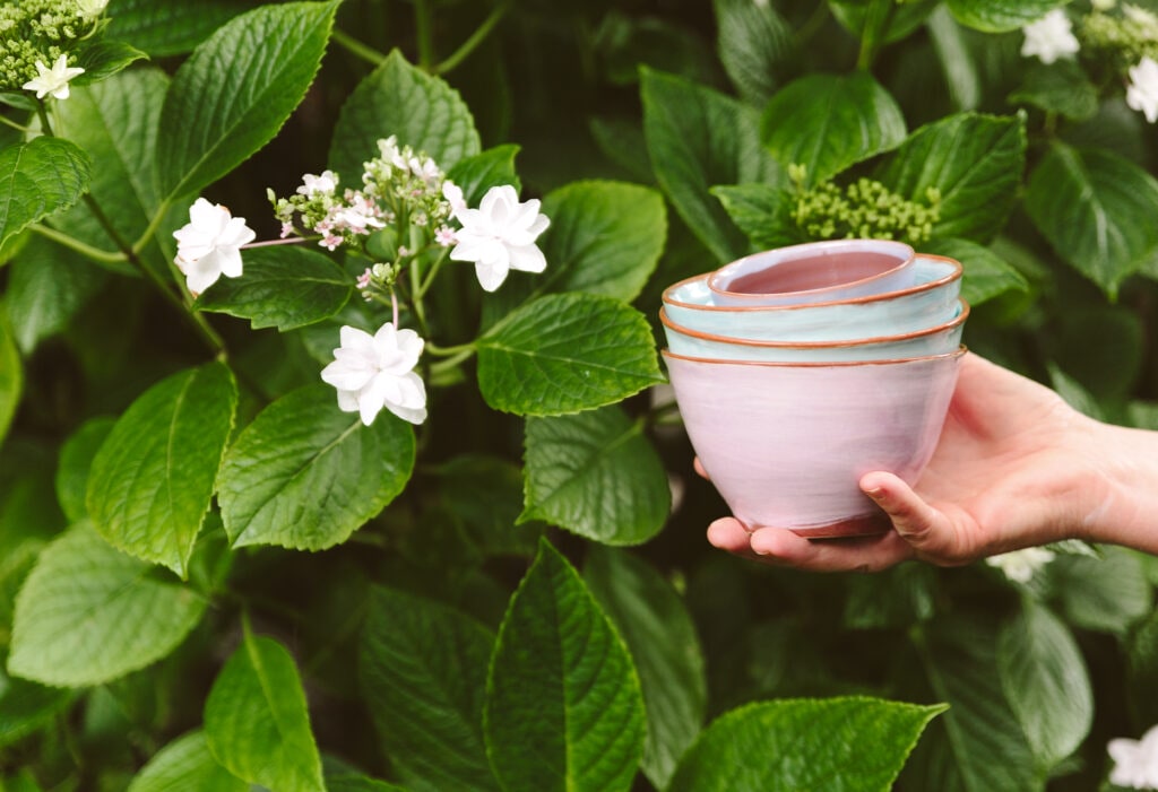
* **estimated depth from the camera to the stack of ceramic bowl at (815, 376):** 21.2in.
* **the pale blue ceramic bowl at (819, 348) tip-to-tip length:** 4.6in.
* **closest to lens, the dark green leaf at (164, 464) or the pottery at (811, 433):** The pottery.
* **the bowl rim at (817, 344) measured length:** 4.9in.
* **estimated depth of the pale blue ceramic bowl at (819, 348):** 21.1in.
